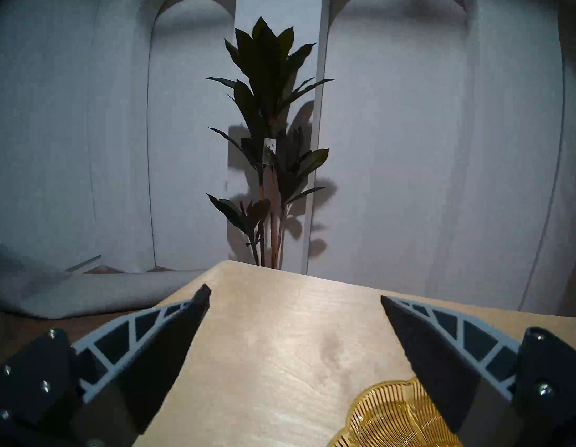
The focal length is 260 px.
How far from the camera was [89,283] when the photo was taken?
144.0cm

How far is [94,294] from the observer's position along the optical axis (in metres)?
1.404

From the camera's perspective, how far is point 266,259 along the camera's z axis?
1.538 metres

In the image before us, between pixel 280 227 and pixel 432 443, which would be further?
pixel 280 227

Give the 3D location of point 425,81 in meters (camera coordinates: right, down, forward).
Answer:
(0.746, -0.780, 1.271)

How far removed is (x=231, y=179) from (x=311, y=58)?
0.787m

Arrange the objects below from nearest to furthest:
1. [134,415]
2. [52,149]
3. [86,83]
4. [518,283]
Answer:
[134,415] < [518,283] < [52,149] < [86,83]

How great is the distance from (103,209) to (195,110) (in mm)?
1056

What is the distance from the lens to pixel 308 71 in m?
1.260

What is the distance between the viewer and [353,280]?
1.648 meters

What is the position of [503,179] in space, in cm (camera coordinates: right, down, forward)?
(106.3, -22.3, 110.2)

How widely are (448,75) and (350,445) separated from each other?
1.660 m

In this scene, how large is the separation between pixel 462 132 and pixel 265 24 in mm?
1109

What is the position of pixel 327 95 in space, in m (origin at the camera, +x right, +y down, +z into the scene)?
(0.223, -0.747, 1.443)

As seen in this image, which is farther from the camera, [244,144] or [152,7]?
[152,7]

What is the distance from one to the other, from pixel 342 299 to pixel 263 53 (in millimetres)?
1041

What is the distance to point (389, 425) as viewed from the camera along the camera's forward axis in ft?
0.616

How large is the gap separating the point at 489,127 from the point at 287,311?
133.7 cm

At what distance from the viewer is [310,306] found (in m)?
0.382

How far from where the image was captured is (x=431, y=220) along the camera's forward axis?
1424 mm

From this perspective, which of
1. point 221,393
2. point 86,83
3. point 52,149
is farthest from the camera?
point 86,83

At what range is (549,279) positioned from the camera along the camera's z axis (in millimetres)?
1266

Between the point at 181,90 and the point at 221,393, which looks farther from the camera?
the point at 181,90
